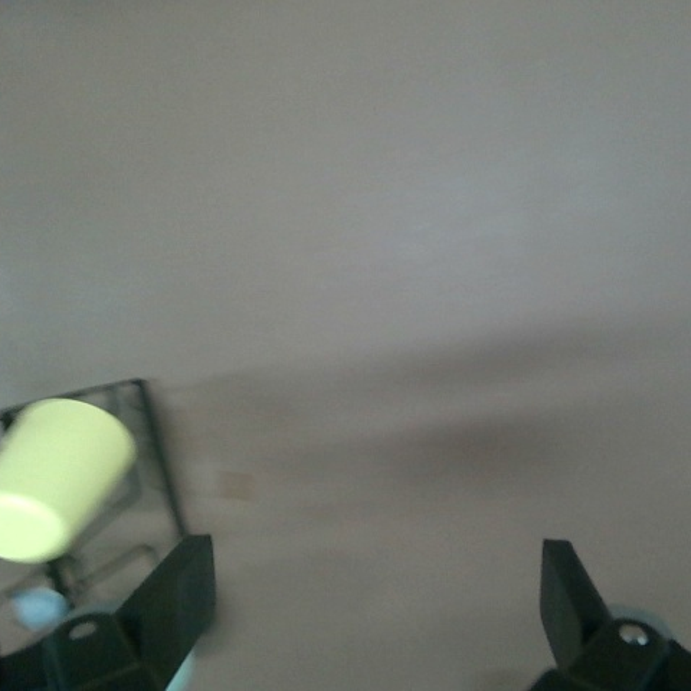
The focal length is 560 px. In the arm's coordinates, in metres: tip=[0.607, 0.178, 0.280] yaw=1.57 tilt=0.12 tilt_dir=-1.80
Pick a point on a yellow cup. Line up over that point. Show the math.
Yellow cup: at (45, 478)
Where the gripper would land: (443, 390)
Offset right in the image ≈ -0.209 m
Offset up in the image ≈ -0.023 m
Image right, in the arm's axes = (cos(yaw), sin(yaw)) = (cos(1.57), sin(1.57)) = (0.001, 1.000)
Image up, in the arm's axes = (-sin(yaw), cos(yaw)) = (-1.000, 0.001)
Move = offset right × image right + offset up × image up = -0.209 × (0.001, 1.000) + (-0.023) × (-1.000, 0.001) = (0.023, -0.209) m
New position = tip + move = (0.607, 0.178) + (0.023, -0.209) = (0.630, -0.031) m
Length of the move = √(0.023² + (-0.209)²) = 0.210 m
Lined up to begin with (within 0.02 m)? 0.210 ≥ 0.02, so no
